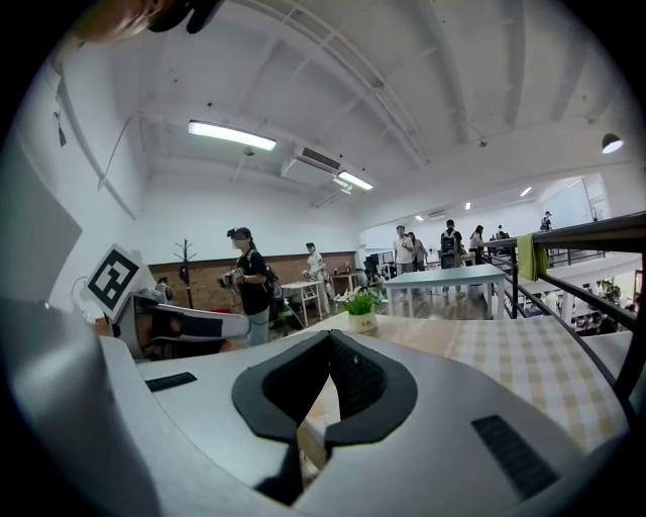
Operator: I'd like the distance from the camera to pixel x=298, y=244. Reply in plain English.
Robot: Seen from the camera, pixel x=298, y=244 lies at a depth of 3.34 m.
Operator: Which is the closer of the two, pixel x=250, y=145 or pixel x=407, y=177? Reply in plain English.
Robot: Checking pixel x=250, y=145 against pixel x=407, y=177, the one with less depth is pixel x=250, y=145.
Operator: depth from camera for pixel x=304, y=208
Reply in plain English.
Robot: Looking through the camera, pixel x=304, y=208 is about 3.55 m away.
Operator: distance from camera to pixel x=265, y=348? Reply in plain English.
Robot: Pixel x=265, y=348 appears at a camera distance of 0.08 m.
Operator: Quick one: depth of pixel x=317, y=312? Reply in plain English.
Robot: The z-distance from the camera to pixel x=317, y=312 is 2.84 m.
